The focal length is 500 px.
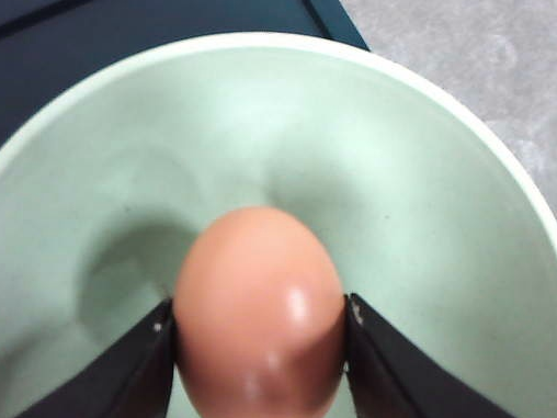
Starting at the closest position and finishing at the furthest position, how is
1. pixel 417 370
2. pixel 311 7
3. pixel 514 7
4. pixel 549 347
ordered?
pixel 417 370 < pixel 549 347 < pixel 311 7 < pixel 514 7

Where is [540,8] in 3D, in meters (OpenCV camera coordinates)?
(0.104, -0.080, 0.200)

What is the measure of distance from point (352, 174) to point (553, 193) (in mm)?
92

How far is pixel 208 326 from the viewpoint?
107 mm

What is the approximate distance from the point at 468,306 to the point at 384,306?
0.084 feet

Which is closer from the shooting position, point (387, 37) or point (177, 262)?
point (177, 262)

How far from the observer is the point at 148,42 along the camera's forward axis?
0.541 ft

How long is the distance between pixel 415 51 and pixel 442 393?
0.137m

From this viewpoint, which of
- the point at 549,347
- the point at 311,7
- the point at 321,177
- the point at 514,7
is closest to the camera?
the point at 549,347

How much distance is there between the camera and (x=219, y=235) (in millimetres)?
115

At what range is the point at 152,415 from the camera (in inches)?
3.95

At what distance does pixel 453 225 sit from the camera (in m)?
0.130

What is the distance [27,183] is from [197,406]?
0.061 m

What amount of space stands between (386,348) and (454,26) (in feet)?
0.462

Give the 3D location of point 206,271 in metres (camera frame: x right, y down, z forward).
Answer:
(-0.016, 0.014, 0.111)

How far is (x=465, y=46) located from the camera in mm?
190

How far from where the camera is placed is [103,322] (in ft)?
0.452

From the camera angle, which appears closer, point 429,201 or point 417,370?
point 417,370

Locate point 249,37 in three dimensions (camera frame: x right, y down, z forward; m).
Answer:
(-0.006, -0.038, 0.109)

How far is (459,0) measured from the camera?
19.3 centimetres

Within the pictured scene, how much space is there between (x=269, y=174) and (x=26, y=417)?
0.090 m

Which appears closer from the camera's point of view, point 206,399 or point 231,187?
point 206,399

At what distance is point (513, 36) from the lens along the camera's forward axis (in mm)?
195
